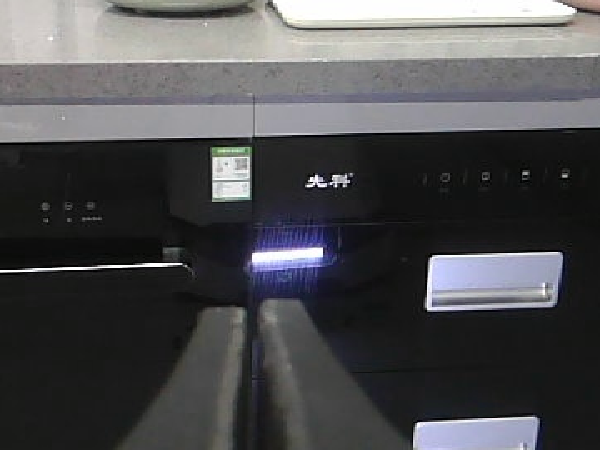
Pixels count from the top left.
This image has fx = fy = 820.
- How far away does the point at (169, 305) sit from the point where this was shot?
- About 970 mm
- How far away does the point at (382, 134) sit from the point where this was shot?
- About 925 mm
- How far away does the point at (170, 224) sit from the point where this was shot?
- About 933 mm
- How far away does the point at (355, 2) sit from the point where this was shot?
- About 1158 mm
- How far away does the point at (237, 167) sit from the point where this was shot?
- About 918 mm
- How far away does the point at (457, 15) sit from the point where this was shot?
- About 1050 mm
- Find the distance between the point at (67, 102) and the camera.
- About 851 mm
